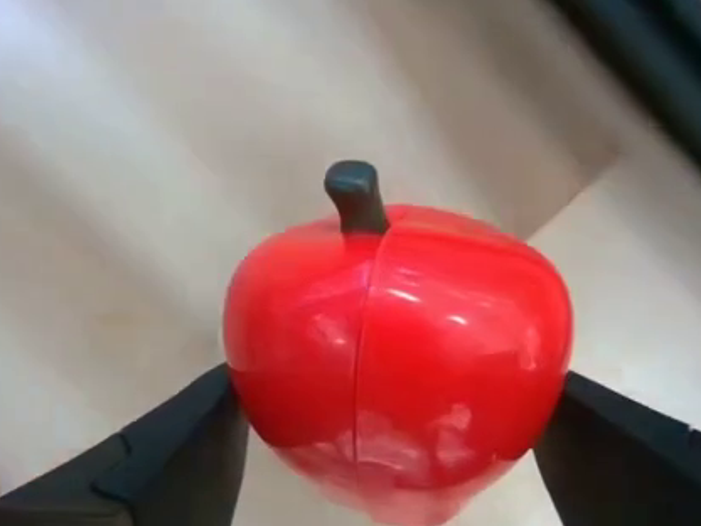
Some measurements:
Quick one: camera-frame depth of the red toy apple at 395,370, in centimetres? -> about 7.8cm
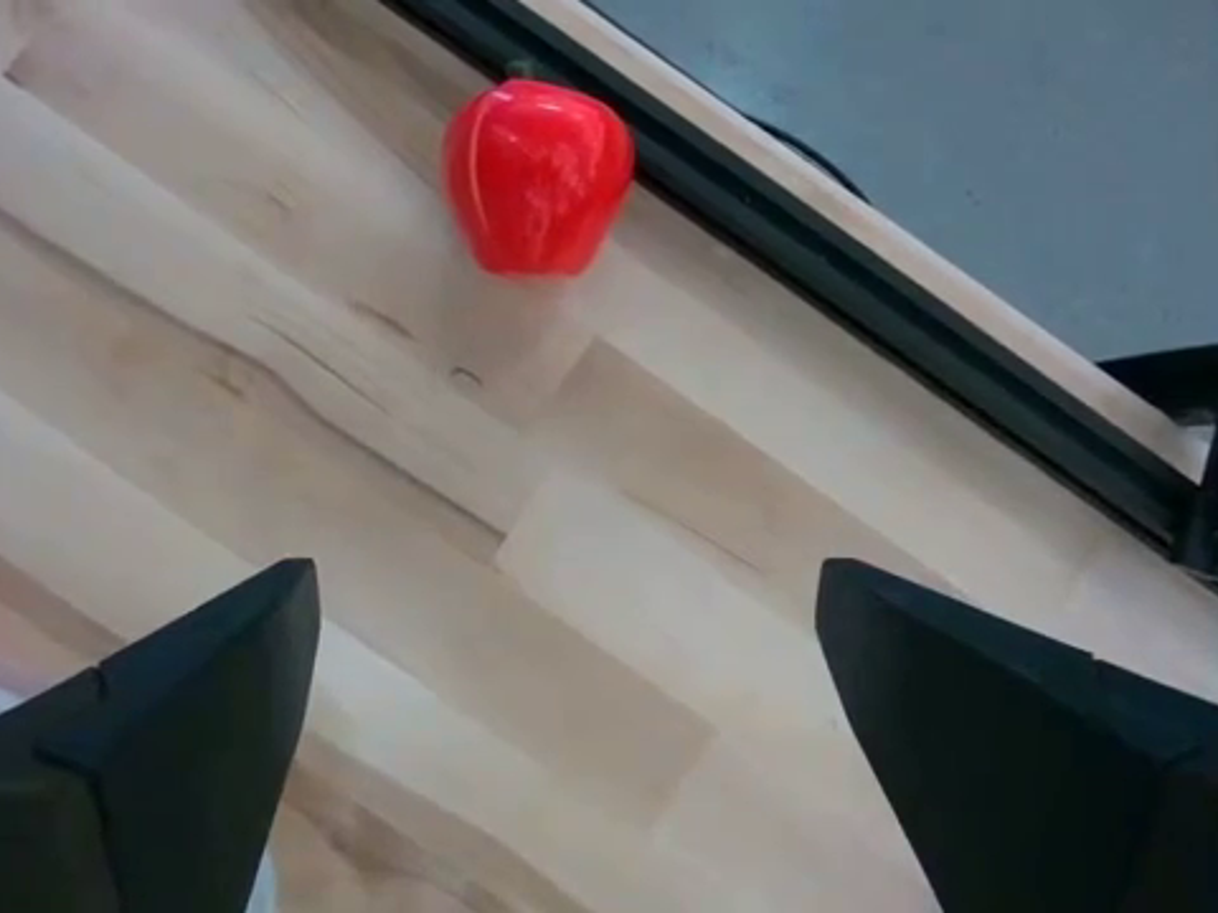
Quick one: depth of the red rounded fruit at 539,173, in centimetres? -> about 24.2cm
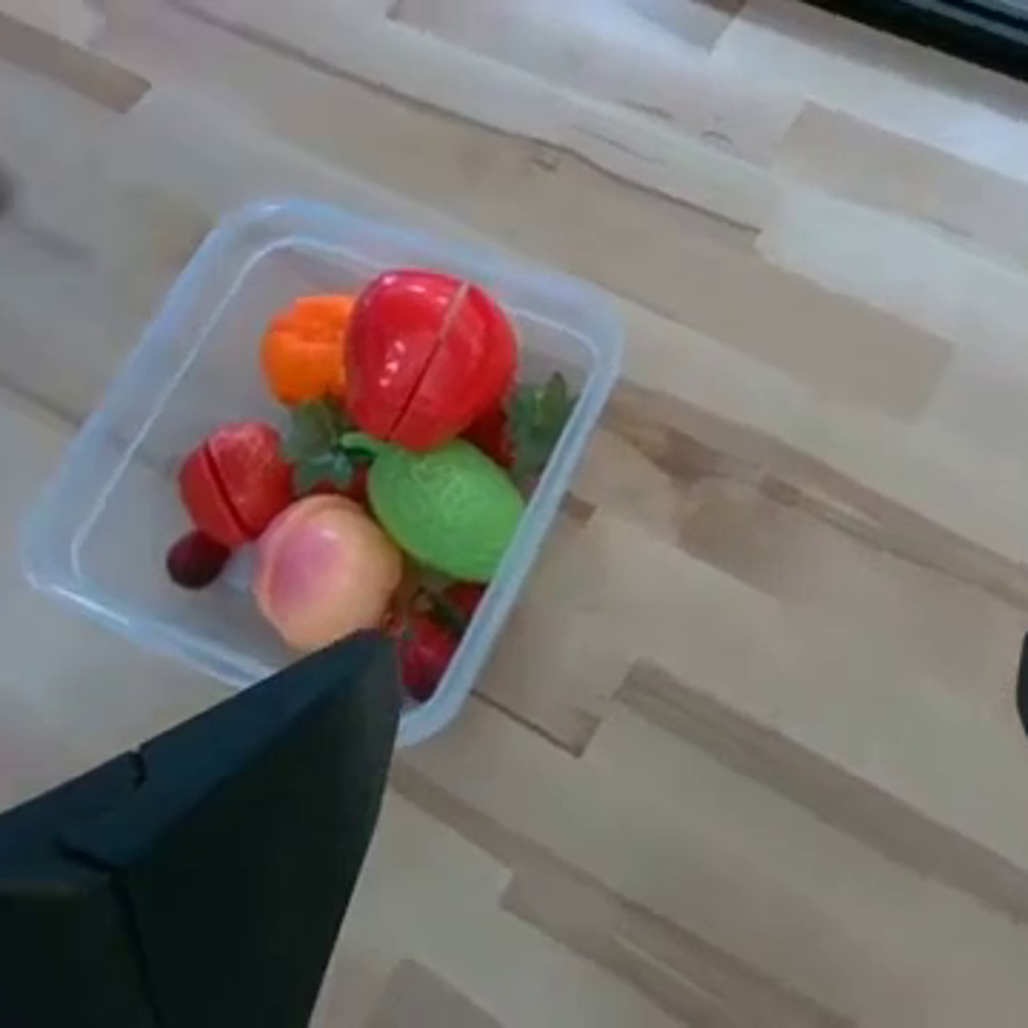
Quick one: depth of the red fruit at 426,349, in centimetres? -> about 30.8cm
